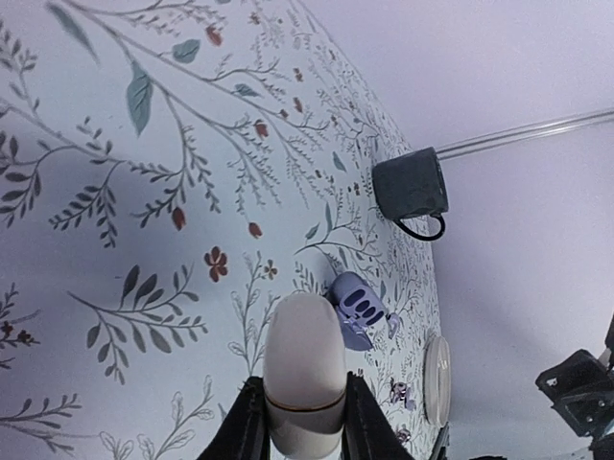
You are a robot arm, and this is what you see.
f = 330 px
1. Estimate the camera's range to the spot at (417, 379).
That's 473 millimeters.
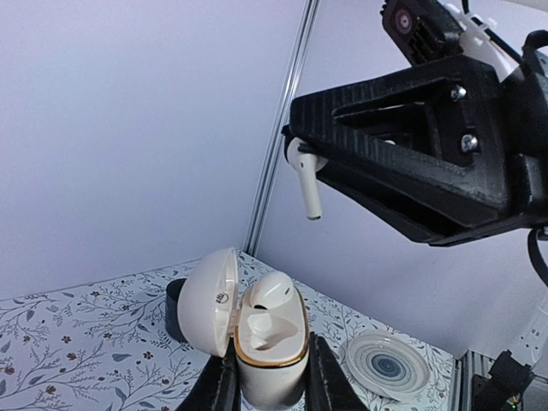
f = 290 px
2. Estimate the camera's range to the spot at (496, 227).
That's 83 millimeters.
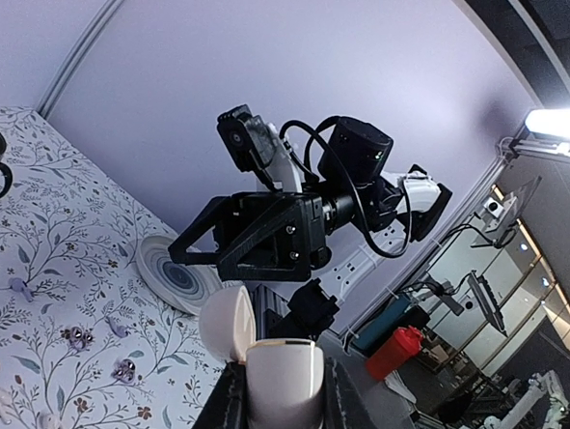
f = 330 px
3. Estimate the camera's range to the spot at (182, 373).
That's 386 millimeters.
